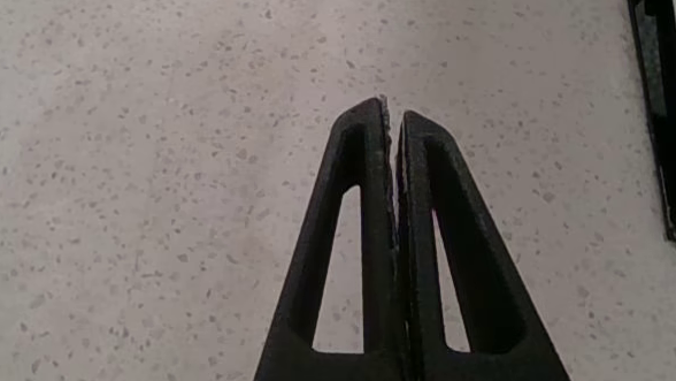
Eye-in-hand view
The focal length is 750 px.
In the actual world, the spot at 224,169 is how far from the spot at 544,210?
approximately 0.123m
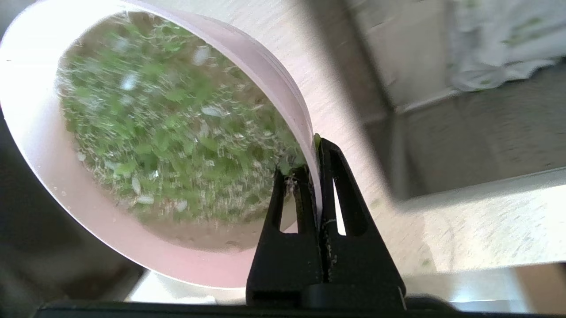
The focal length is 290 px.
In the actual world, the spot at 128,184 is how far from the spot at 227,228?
approximately 0.065m
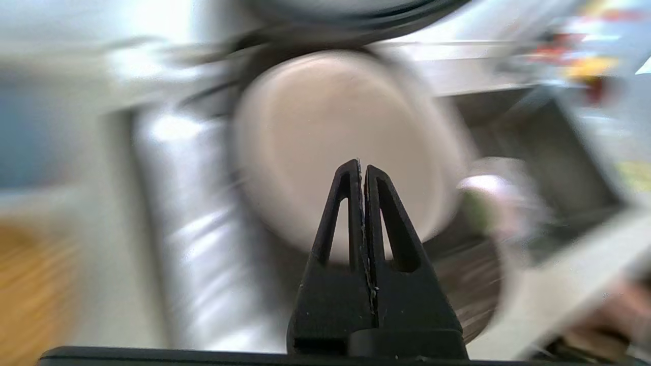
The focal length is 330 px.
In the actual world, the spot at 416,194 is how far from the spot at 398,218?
approximately 0.274m
